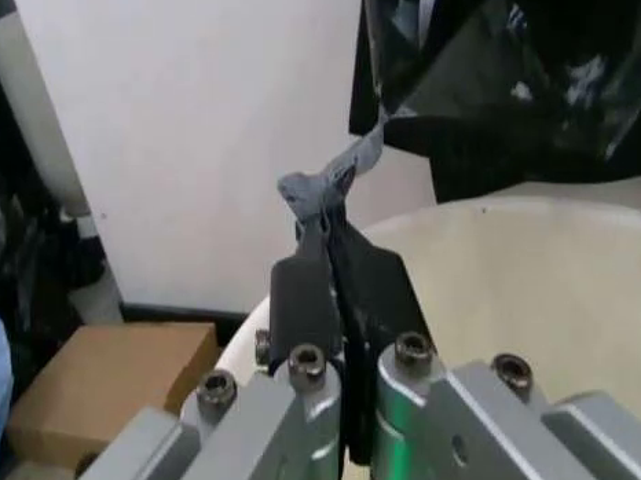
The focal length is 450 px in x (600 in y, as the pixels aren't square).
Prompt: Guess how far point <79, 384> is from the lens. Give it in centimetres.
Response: Approximately 65.5 cm.

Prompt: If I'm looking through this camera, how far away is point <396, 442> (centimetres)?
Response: Approximately 8.7 cm.

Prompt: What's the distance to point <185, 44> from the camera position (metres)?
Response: Approximately 0.556 m.

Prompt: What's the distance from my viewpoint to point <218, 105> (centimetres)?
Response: Approximately 57.1 cm.

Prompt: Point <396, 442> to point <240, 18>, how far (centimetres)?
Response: Approximately 49.3 cm.

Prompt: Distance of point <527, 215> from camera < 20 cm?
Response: No.

